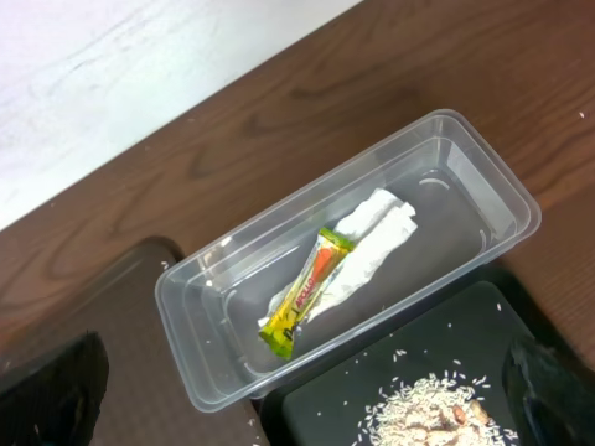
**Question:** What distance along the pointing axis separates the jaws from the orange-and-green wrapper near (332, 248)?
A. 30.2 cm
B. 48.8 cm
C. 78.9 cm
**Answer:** A

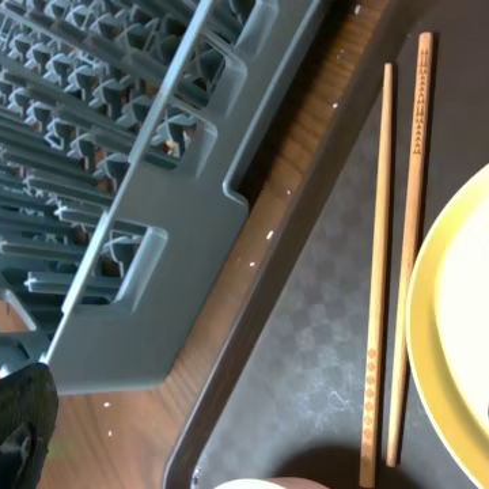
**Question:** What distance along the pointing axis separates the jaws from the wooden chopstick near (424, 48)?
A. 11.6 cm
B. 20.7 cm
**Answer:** B

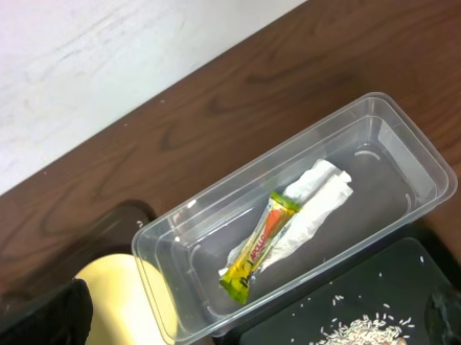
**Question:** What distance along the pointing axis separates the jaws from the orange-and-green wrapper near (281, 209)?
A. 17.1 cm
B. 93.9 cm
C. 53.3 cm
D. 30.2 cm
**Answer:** D

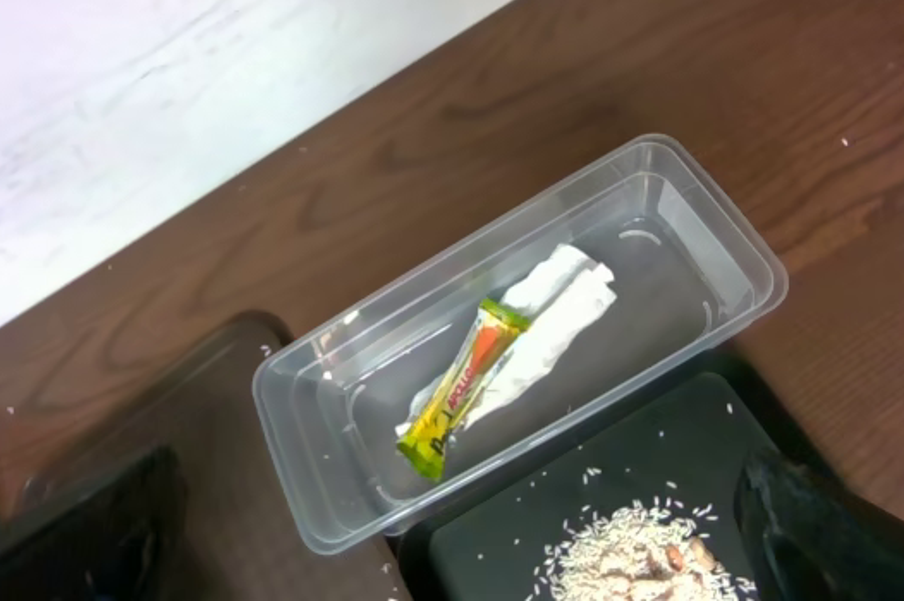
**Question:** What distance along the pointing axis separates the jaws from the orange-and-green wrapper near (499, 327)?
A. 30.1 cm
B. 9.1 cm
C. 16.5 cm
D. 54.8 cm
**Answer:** A

